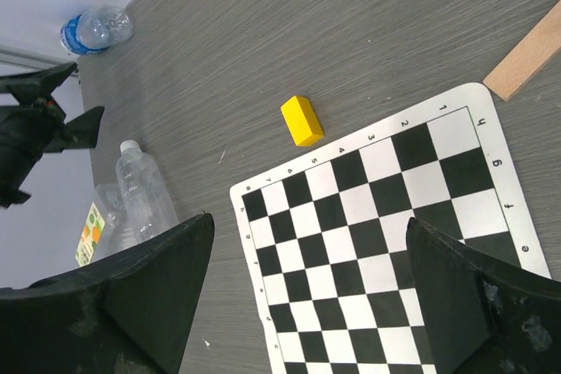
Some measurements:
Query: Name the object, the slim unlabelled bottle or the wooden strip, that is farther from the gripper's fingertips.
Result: slim unlabelled bottle
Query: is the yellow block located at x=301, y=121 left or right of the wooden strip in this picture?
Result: left
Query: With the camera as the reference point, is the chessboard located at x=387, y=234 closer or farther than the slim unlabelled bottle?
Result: closer
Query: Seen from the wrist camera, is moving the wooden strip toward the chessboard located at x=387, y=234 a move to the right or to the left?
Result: left
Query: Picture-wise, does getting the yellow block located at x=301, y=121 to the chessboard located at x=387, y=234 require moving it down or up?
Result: down
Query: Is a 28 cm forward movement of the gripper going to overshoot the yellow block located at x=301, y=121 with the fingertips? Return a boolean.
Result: true
